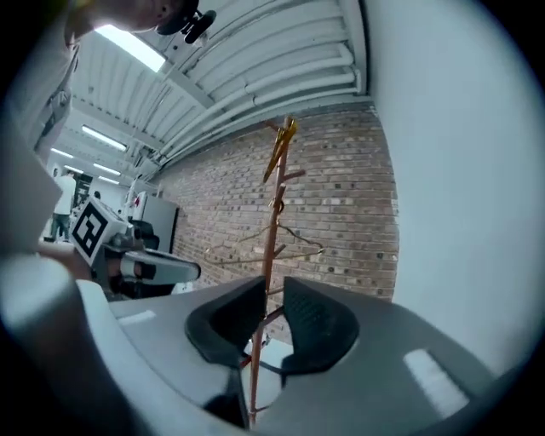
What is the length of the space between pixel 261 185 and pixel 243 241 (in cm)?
52.9

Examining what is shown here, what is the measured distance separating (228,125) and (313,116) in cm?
102.5

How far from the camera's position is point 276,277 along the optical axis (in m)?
0.920

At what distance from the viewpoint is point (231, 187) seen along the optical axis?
1305 mm

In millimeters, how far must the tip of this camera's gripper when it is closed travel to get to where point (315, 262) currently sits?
813

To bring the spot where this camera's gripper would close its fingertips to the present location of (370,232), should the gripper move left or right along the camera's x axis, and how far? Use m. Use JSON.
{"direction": "right", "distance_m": 0.604}

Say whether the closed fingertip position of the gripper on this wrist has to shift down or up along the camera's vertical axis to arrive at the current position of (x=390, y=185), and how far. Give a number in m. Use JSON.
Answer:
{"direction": "up", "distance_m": 0.260}

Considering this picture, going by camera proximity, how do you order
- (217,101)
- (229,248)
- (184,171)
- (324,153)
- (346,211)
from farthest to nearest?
(184,171) > (217,101) > (229,248) > (324,153) > (346,211)

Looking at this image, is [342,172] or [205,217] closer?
[342,172]

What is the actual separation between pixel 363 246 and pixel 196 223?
172.1 centimetres

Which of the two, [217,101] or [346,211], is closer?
[346,211]

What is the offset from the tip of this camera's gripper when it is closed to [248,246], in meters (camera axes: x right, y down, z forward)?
(-0.226, 0.209, 0.971)

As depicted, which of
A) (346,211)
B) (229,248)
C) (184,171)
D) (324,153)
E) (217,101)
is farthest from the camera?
(184,171)

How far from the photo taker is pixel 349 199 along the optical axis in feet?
2.628

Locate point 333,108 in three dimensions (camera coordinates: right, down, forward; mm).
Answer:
(558, -1037, 971)

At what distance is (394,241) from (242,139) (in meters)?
1.762

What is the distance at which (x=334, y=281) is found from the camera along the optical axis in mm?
746

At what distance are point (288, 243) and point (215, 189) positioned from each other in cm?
107.7

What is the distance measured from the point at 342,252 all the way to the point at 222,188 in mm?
1304

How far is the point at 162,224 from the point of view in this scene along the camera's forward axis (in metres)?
1.514

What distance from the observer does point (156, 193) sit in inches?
91.81

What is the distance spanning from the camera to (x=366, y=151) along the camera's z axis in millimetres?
793

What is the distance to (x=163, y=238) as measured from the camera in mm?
1521

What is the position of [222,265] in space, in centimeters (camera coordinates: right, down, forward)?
(-51.4, 48.1, 116.3)

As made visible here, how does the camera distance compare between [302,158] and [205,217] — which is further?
[205,217]

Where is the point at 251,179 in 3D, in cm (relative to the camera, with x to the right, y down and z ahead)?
(-22.9, -35.4, 120.5)

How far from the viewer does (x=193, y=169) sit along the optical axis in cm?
178.1
